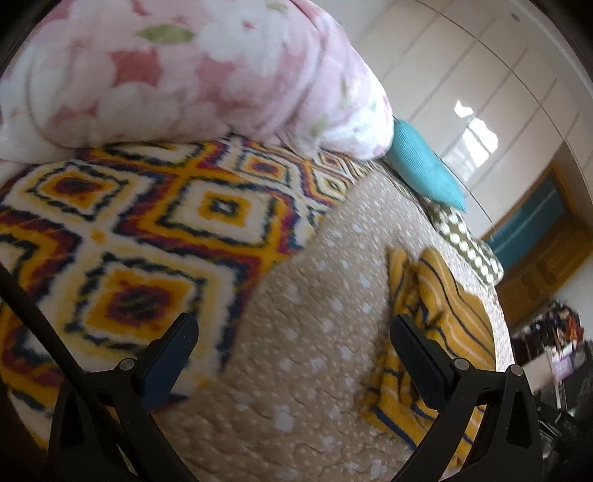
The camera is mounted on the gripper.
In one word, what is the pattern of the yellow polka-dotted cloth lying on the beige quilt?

Striped.

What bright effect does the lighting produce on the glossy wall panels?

A white glare reflection.

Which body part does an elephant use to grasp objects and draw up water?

Its trunk.

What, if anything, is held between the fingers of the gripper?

Nothing is being held.

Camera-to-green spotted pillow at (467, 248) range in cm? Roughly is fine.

64 cm, roughly.

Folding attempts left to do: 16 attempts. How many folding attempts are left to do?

There are 16 folding attempts left to do.

